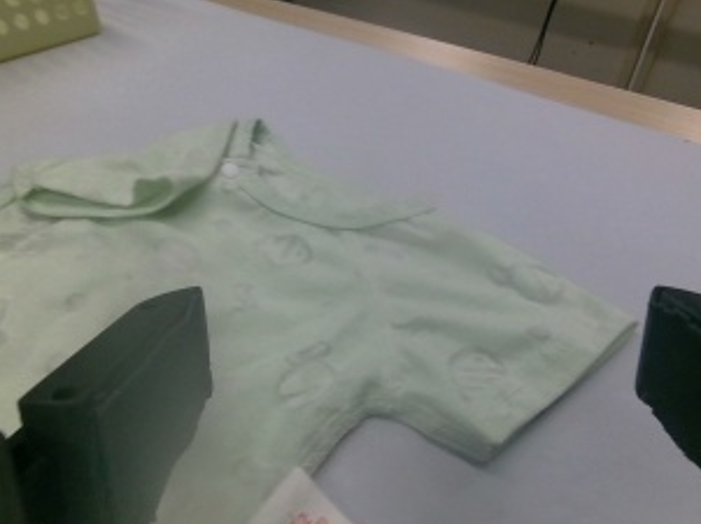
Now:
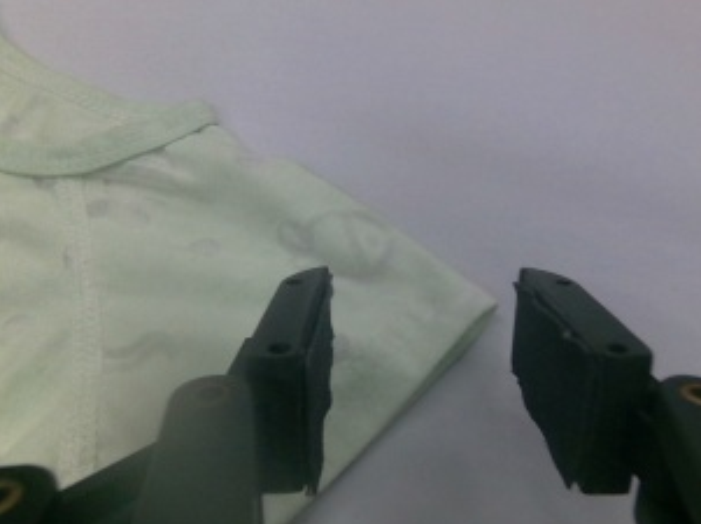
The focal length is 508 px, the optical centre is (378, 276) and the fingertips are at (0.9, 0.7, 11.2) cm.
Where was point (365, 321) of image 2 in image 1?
[554, 323]
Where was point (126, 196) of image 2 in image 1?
[386, 244]
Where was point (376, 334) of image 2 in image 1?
[563, 330]
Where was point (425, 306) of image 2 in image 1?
[592, 319]
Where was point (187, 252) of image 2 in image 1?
[432, 277]
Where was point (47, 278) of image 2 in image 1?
[347, 282]
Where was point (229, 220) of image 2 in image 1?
[454, 262]
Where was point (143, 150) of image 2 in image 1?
[397, 218]
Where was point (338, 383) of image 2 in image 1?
[546, 352]
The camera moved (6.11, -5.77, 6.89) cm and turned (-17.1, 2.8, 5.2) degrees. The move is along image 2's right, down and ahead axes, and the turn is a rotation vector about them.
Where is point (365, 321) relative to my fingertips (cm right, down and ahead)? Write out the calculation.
In image 1: (554, 323)
Lens distortion: small
With the camera's turn undone = (554, 323) rotated by (17.1, -2.8, -5.2) degrees = (527, 155)
Shift in y = 155 − 321 = -166 px
Pixels from centre = 155 − 276 = -121 px
Depth = (focal length × move down − pixels from centre × move ahead) ÷ shift = (508 × (-5.77) − (-121) × 6.89) ÷ (-166) = (-2931.16 − (-833.69)) ÷ (-166) = -2097.47 ÷ (-166) = 12.6 cm
Right of the camera = (x − centre x) × depth ÷ focal length = (365 − 378) × 12.6 ÷ 508 = -0.3 cm
Down from the camera = (y − centre y) × depth ÷ focal length = (321 − 276) × 12.6 ÷ 508 = 1.1 cm
Offset = (right, down, depth) − fingertips = (-0.3, 1.1, 12.6) − (0.9, 0.7, 11.2) = (-1.2, 0.4, 1.4) cm
Between the fingers? maybe
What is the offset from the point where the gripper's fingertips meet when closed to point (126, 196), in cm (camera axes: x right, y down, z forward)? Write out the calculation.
In image 1: (386, 244)
Lens distortion: small
With the camera's turn undone = (386, 244) rotated by (17.1, -2.8, -5.2) degrees = (350, 85)
Shift in x = 350 − 126 = 224 px
Pixels from centre = 350 − 378 = -28 px
Depth = (focal length × move right − pixels from centre × move ahead) ÷ shift = (508 × 6.11 − (-28) × 6.89) ÷ 224 = (3103.88 − (-192.92)) ÷ 224 = 3296.8 ÷ 224 = 14.7 cm
Right of the camera = (x − centre x) × depth ÷ focal length = (126 − 378) × 14.7 ÷ 508 = -7.3 cm
Down from the camera = (y − centre y) × depth ÷ focal length = (196 − 276) × 14.7 ÷ 508 = -2.3 cm
Offset = (right, down, depth) − fingertips = (-7.3, -2.3, 14.7) − (0.9, 0.7, 11.2) = (-8.2, -3.0, 3.5) cm
Between the fingers? no
